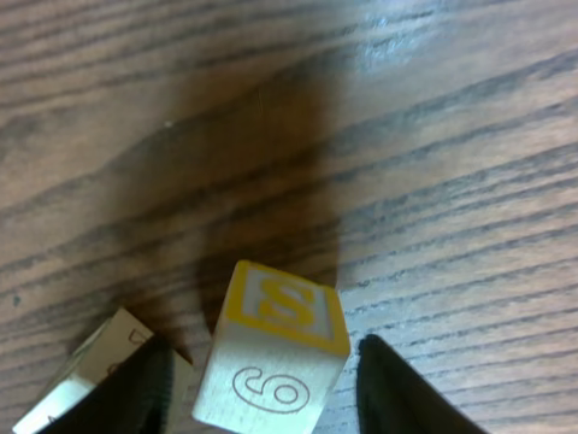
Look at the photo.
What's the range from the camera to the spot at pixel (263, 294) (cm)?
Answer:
9.6
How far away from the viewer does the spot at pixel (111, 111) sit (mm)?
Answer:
98
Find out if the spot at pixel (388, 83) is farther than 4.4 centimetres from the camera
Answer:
Yes.
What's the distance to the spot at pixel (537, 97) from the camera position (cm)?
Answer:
9.6
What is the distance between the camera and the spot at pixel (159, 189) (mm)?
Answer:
104
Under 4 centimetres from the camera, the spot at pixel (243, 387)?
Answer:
No.
